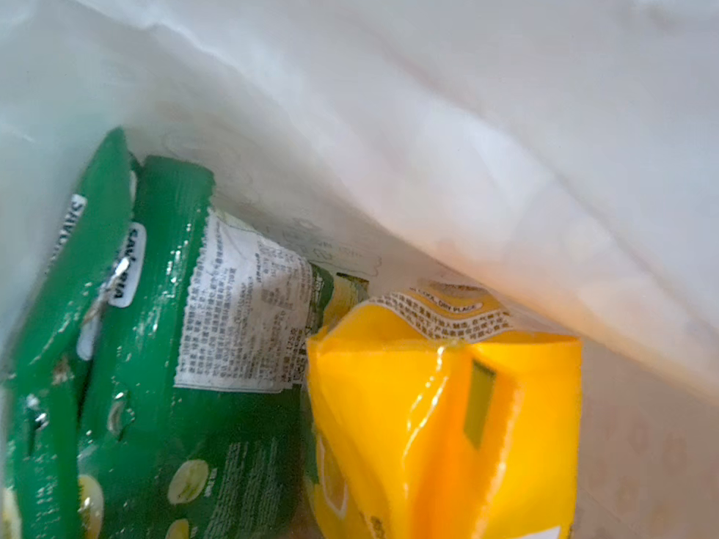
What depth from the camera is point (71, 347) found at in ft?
0.431

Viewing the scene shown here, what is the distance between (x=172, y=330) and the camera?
14.0cm

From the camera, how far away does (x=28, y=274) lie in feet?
0.436

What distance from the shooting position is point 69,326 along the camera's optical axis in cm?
12.8

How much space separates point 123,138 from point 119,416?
6.8 cm

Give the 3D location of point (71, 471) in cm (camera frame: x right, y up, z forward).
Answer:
(-7.5, -5.0, 13.1)

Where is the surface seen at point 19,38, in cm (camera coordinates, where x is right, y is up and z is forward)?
(-5.9, 3.7, 10.2)

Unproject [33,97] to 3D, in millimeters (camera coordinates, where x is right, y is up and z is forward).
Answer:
(-68, 33, 119)

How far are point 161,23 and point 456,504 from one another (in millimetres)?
93

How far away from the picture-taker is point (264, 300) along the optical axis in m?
0.163

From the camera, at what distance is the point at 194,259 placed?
0.144 m

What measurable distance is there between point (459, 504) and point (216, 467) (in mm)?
96

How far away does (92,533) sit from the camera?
13.4cm

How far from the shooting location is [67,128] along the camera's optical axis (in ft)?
0.436

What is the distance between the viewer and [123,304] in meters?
0.137
